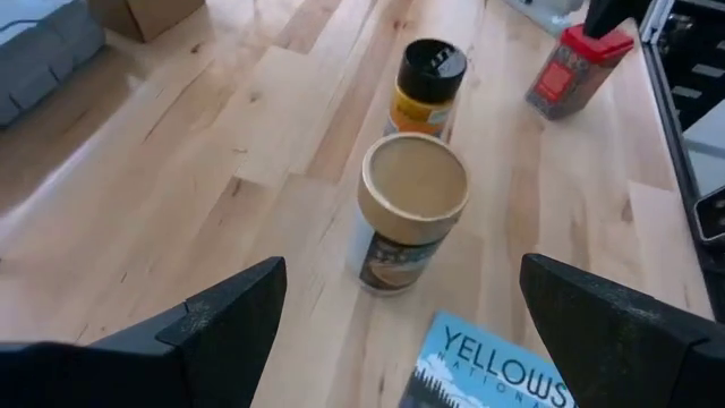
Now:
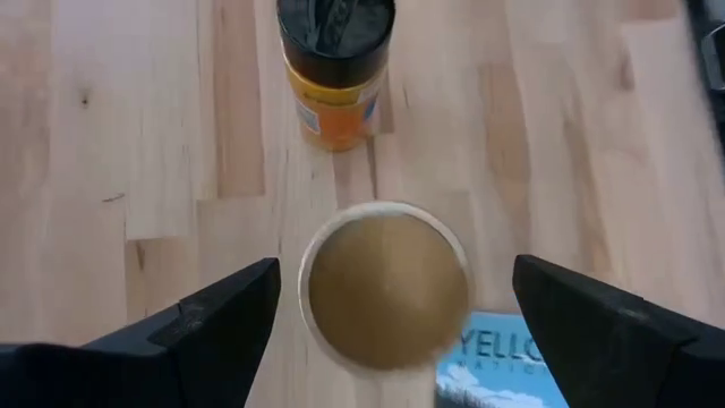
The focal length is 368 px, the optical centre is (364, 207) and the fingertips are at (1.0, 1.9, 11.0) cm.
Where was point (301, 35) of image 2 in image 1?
[415, 63]
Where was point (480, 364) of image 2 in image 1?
[458, 364]
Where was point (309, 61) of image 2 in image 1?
[413, 77]
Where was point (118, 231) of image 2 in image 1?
[232, 169]
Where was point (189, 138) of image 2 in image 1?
[302, 139]
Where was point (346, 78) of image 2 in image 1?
[428, 95]
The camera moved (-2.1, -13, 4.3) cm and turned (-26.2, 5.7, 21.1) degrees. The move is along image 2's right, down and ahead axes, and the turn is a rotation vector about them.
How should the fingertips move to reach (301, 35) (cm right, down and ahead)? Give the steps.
In image 1: (415, 63)
Lens distortion: small
Without the rotation = (415, 63) rotated by (26.2, -5.7, -21.1) degrees = (275, -197)
Parallax in y = -197 − 35 = -232 px
Pixels from centre = -197 − 207 = -404 px
Depth = (focal length × move down − pixels from centre × move ahead) / parallax = (368 × (-13) − (-404) × 4.3) / (-232) = (-4784 − (-1737.2)) / (-232) = -3046.8 / (-232) = 13.1 cm
Right of the camera = (x − centre x) × depth / focal length = (301 − 364) × 13.1 / 368 = -2.2 cm
Down from the camera = (y − centre y) × depth / focal length = (35 − 207) × 13.1 / 368 = -6.1 cm
Offset = (right, down, depth) − fingertips = (-2.2, -6.1, 13.1) − (1.0, 1.9, 11.0) = (-3.2, -8.0, 2.1) cm
If I closed now, would that point be between the fingertips? no
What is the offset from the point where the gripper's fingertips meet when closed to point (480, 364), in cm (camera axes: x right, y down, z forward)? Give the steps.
In image 1: (458, 364)
Lens distortion: small
Without the rotation = (458, 364) rotated by (26.2, -5.7, -21.1) degrees = (432, 156)
Parallax in y = 156 − 364 = -208 px
Pixels from centre = 156 − 207 = -51 px
Depth = (focal length × move down − pixels from centre × move ahead) / parallax = (368 × (-13) − (-51) × 4.3) / (-208) = (-4784 − (-219.3)) / (-208) = -4564.7 / (-208) = 21.9 cm
Right of the camera = (x − centre x) × depth / focal length = (480 − 364) × 21.9 / 368 = 6.9 cm
Down from the camera = (y − centre y) × depth / focal length = (364 − 207) × 21.9 / 368 = 9.3 cm
Offset = (right, down, depth) − fingertips = (6.9, 9.3, 21.9) − (1.0, 1.9, 11.0) = (5.9, 7.4, 10.9) cm
If I closed now, would that point be between the fingertips? no
